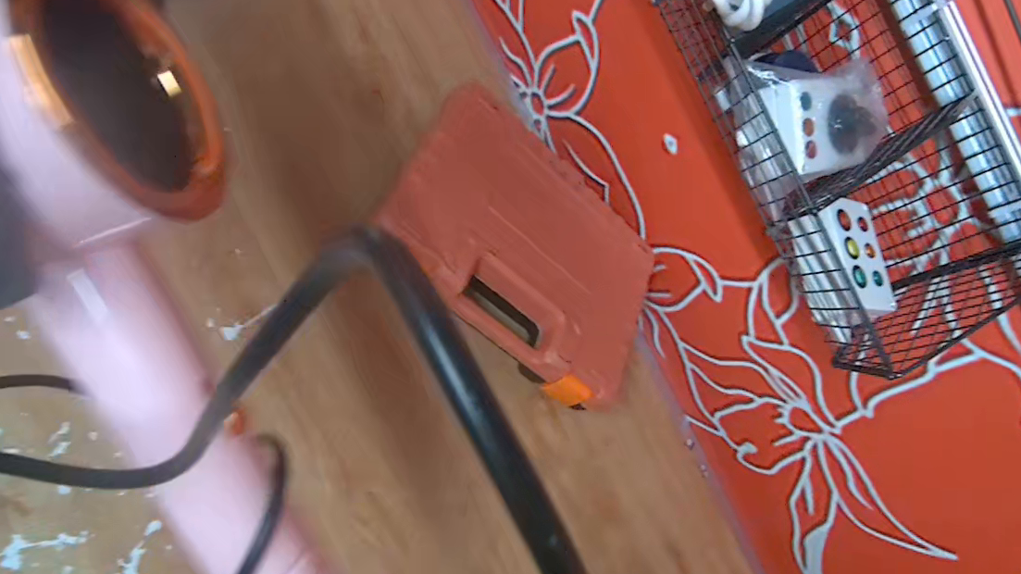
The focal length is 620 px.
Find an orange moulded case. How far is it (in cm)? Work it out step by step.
Location: (533, 258)
Edges: (418, 151), (630, 348)
Size in the image = √((630 - 418)² + (348 - 151)²) = 289 px
Physical size ≈ 26.1 cm
Distance from the camera = focal length · physical size / size in the image = 620 · 26.1 / 289 = 56.0 cm
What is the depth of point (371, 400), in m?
0.494
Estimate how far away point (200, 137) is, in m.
0.204
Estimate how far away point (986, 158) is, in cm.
46.8
